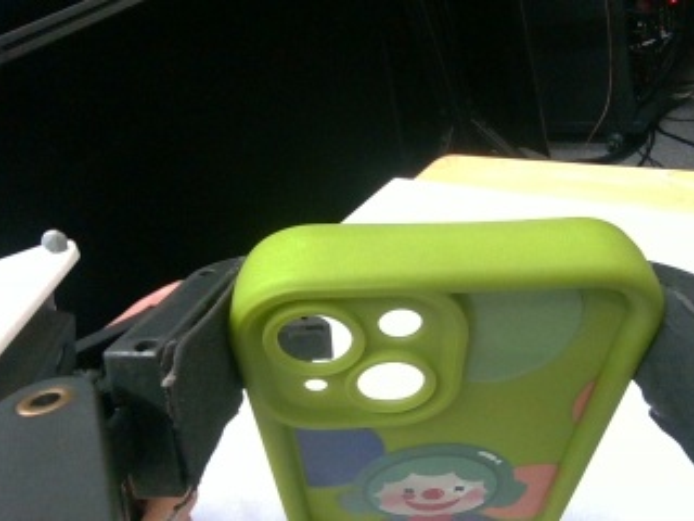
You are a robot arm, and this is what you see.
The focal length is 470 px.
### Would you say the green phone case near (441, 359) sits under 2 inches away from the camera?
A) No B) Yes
A

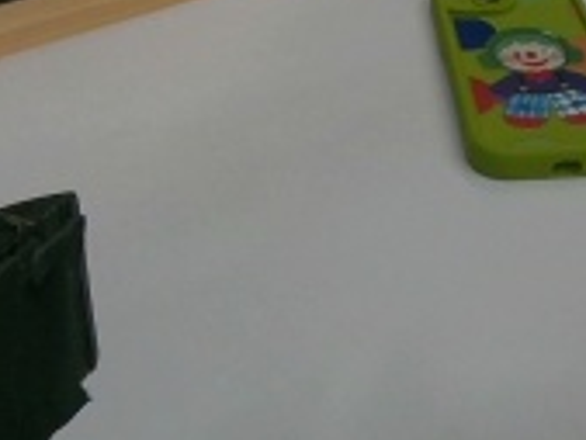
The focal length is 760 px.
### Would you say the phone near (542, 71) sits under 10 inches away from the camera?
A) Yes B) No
B

